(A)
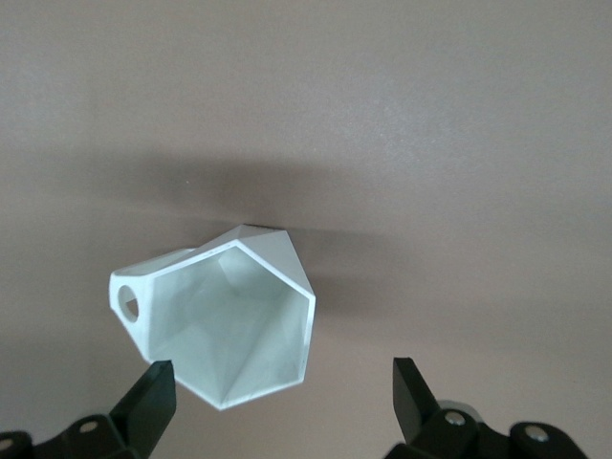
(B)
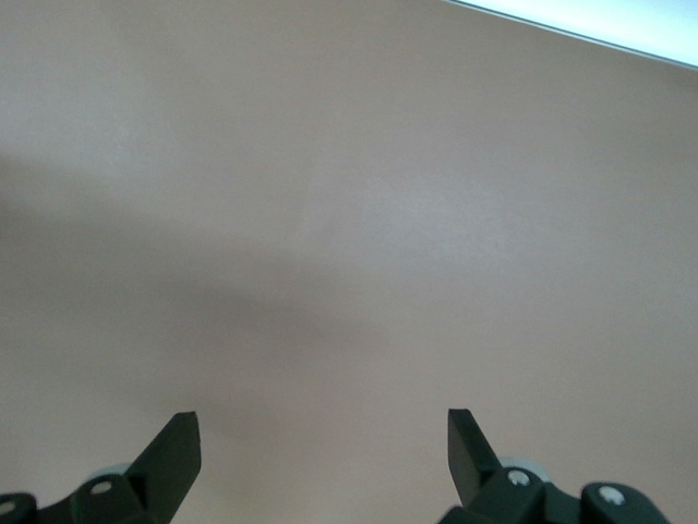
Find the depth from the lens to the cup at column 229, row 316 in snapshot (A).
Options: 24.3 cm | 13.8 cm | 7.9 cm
24.3 cm
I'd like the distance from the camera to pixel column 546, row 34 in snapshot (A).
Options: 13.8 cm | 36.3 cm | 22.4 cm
22.4 cm
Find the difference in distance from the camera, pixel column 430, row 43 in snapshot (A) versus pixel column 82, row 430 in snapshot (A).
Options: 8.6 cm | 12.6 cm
12.6 cm
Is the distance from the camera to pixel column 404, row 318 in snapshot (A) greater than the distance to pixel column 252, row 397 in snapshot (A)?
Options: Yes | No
Yes
